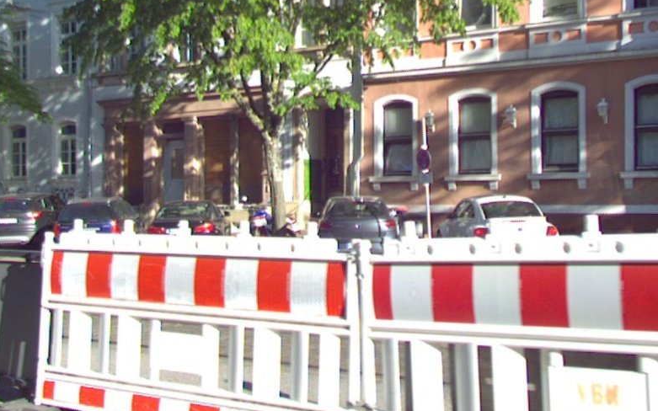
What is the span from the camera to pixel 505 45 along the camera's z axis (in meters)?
21.9

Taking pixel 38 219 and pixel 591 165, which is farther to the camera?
pixel 38 219

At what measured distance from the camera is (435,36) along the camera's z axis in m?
21.7

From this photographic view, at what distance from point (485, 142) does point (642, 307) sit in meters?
11.5

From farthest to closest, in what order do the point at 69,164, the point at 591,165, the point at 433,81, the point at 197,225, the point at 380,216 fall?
1. the point at 69,164
2. the point at 433,81
3. the point at 591,165
4. the point at 197,225
5. the point at 380,216

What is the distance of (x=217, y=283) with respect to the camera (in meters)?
15.4

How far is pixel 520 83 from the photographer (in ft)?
71.3

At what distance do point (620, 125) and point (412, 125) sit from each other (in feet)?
18.0

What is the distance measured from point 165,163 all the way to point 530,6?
1325 centimetres

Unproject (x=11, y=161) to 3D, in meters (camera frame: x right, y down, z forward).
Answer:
(-12.24, -1.65, 32.06)

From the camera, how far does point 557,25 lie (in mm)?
21139

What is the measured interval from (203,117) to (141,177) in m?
3.42

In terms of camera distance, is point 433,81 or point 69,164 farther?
point 69,164

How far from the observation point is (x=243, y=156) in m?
26.6

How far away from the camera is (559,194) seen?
2124 centimetres

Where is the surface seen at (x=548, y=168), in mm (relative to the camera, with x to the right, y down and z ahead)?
(5576, -929, 21565)

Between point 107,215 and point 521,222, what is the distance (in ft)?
34.3

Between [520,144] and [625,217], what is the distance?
10.4 ft

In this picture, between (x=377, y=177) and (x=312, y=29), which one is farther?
(x=377, y=177)

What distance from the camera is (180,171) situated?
28.2 m

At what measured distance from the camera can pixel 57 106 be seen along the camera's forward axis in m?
30.5

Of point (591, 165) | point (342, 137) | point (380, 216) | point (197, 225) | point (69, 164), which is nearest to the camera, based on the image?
point (380, 216)

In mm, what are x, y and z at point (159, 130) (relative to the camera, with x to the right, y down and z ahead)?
(-5729, -2475, 28295)
